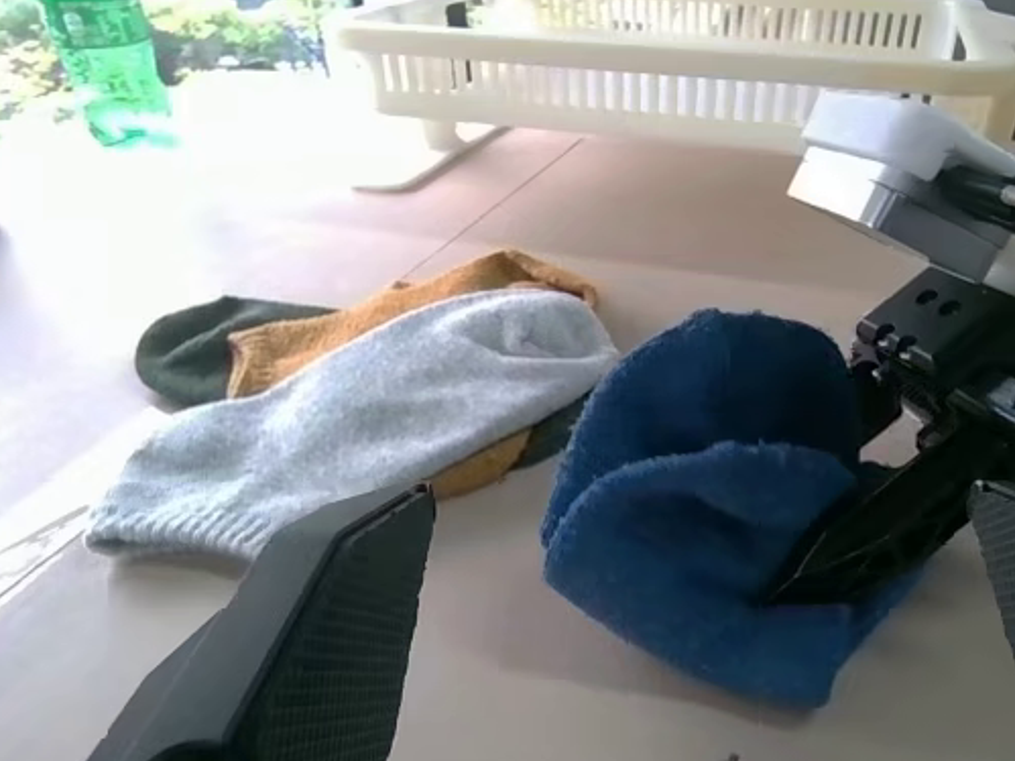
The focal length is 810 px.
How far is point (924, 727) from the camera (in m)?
0.190
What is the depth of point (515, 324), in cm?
29.1
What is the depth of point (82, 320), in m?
0.356
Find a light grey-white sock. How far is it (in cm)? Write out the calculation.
Position in the image: (462, 373)
Endpoints: (89, 543), (592, 314)
Size in pixels = √((592 − 89)² + (543 − 314)²) = 553 px
Real size ≈ 17.9 cm
Distance from the camera = focal length × real size / size in pixels = 810 × 17.9 / 553 = 26.2 cm
